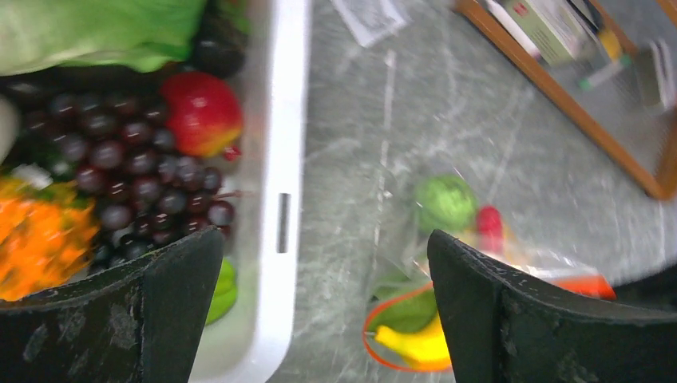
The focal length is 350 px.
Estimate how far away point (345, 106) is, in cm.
39.6
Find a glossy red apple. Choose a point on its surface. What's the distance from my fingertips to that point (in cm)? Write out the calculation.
Where the fingertips would meet: at (323, 234), depth ≈ 14.9 cm
Glossy red apple: at (205, 112), depth ≈ 27.3 cm
Ahead = object depth − fingertip depth = 27.3 − 14.9 = 12.4 cm
Right of the fingertips ≈ -9.9 cm
Down from the fingertips ≈ -8.2 cm
Distance = √(ahead² + right² + down²) = √(12.4² + (-9.9)² + (-8.2)²) = 17.9 cm
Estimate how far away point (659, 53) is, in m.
0.537
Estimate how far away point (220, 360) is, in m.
0.214
